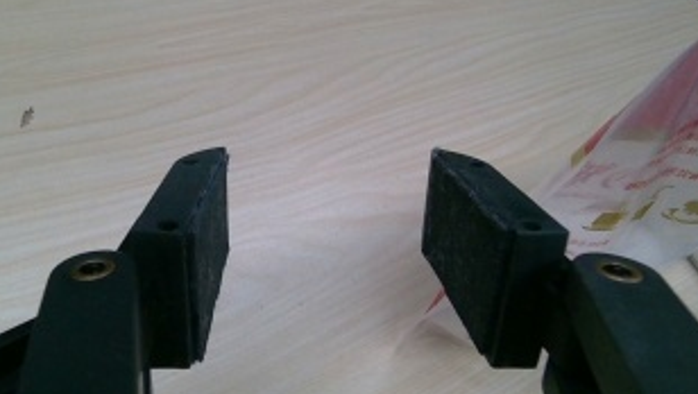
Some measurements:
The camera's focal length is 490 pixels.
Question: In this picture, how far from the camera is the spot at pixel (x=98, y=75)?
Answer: 29.4 cm

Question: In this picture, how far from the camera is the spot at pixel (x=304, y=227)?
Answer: 27.0 cm

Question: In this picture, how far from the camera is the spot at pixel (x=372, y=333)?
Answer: 24.5 cm

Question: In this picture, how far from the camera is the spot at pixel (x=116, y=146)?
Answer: 26.7 cm

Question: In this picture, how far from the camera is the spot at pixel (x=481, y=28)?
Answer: 44.2 cm

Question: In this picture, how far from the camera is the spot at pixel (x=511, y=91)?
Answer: 39.6 cm

